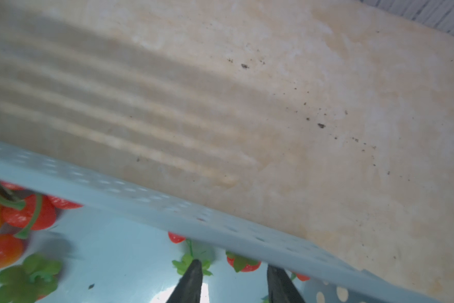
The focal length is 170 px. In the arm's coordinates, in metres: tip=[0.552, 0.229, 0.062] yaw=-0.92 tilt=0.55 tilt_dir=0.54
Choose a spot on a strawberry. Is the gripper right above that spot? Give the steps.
Strawberry: pixel (243, 264)
Spot straight below the gripper: (234, 235)
Gap right in the image ≈ 0.006 m
Gap up in the image ≈ -0.016 m
Image right, in the arm's axes = (cos(yaw), sin(yaw)) = (cos(-0.92), sin(-0.92)) = (0.606, -0.796)
Image up, in the arm's axes = (-sin(yaw), cos(yaw)) = (0.796, 0.606)
Move = gap right × image right + gap up × image up = 0.006 × (0.606, -0.796) + (-0.016) × (0.796, 0.606) = (-0.009, -0.014) m
New position = tip + move = (0.552, 0.229) + (-0.009, -0.014) = (0.543, 0.215) m
Length of the move = √((-0.009)² + (-0.014)²) = 0.017 m
Lined up (within 0.02 m)? 0.017 < 0.02, so yes
